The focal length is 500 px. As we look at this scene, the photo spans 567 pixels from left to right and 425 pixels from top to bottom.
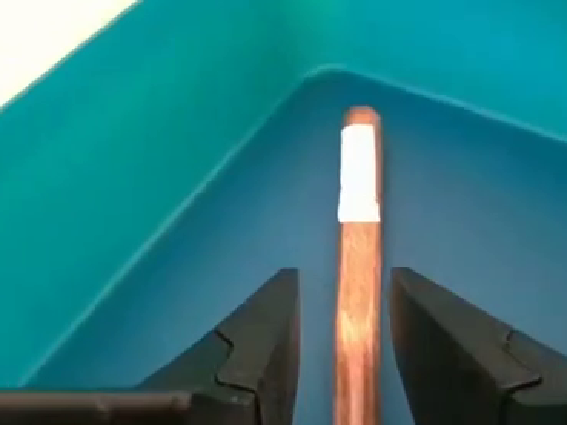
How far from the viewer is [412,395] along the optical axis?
91mm

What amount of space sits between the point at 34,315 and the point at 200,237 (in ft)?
0.19

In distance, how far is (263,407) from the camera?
62mm

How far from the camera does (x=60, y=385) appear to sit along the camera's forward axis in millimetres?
146

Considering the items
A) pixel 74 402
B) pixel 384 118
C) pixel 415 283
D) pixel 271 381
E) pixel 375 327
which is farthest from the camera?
pixel 384 118

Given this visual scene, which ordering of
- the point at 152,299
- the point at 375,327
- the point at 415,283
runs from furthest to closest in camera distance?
1. the point at 152,299
2. the point at 375,327
3. the point at 415,283

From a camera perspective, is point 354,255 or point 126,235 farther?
point 126,235

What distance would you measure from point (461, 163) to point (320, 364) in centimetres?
8.3

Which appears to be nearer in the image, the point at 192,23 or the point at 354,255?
the point at 354,255

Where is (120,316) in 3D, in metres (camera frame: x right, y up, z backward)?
(-0.050, -0.032, -0.155)

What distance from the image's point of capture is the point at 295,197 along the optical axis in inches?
6.72

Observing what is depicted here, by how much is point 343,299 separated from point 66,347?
0.284 ft

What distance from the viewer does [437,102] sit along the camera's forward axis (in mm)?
186

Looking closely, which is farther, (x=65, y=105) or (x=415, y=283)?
(x=65, y=105)

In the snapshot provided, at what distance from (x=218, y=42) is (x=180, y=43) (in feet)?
0.05

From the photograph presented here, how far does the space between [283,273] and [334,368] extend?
0.154ft

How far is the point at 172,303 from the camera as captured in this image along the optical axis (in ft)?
0.51

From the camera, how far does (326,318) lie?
0.473ft

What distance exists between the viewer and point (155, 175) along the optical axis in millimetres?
175

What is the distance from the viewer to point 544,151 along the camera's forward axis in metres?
0.16

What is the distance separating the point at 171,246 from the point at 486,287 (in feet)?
0.33

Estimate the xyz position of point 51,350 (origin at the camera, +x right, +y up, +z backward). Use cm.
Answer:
(-7.2, -4.3, -15.6)

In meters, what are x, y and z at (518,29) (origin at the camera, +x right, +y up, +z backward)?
(0.078, 0.061, -0.161)
